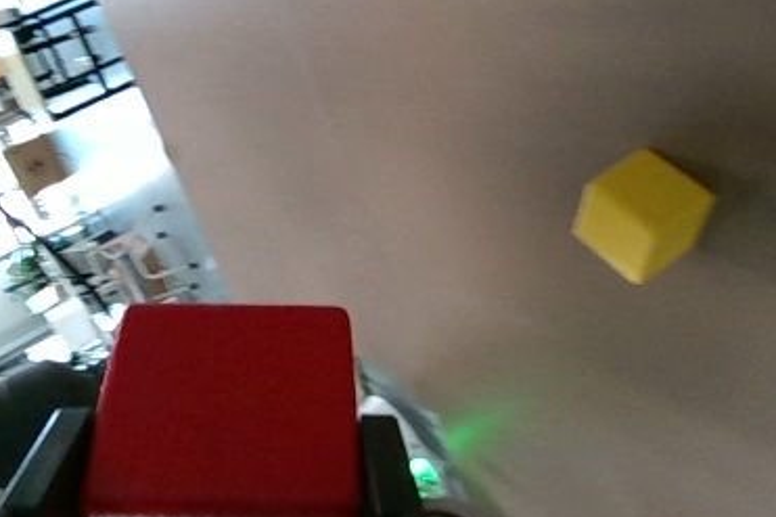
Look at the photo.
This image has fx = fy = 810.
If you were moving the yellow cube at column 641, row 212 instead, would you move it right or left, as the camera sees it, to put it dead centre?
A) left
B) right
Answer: A
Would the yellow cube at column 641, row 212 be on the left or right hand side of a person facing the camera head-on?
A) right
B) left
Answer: B
